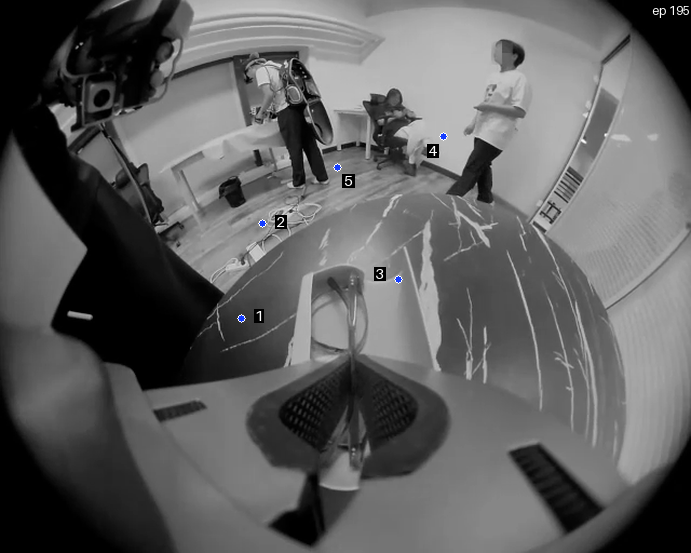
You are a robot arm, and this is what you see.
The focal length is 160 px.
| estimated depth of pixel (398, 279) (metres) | 0.17 |
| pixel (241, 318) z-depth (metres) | 0.15 |
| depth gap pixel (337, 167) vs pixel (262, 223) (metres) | 0.69 |
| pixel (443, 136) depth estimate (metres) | 1.65 |
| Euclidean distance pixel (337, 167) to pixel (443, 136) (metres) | 1.57 |
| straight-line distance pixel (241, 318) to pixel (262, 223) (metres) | 1.47 |
